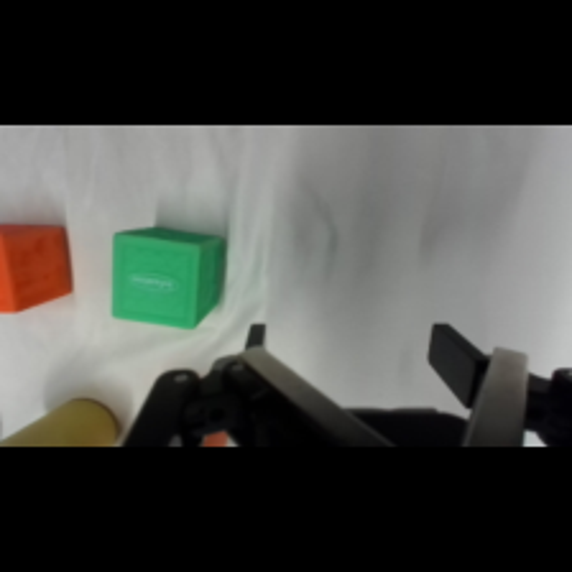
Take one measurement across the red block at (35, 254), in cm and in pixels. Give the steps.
Real size ≈ 5.7 cm
Endpoints: (35, 225), (35, 305)
Apparent size = 305 − 225 = 80 px
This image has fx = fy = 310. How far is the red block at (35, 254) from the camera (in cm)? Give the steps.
Distance from the camera = focal length × real size / apparent size = 310 × 5.7 / 80 = 22.1 cm
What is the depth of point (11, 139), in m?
0.228
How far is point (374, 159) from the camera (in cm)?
21.3
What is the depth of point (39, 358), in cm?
26.1
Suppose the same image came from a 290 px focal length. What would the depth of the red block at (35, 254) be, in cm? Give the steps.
Distance from the camera = focal length × real size / apparent size = 290 × 5.7 / 80 = 20.7 cm
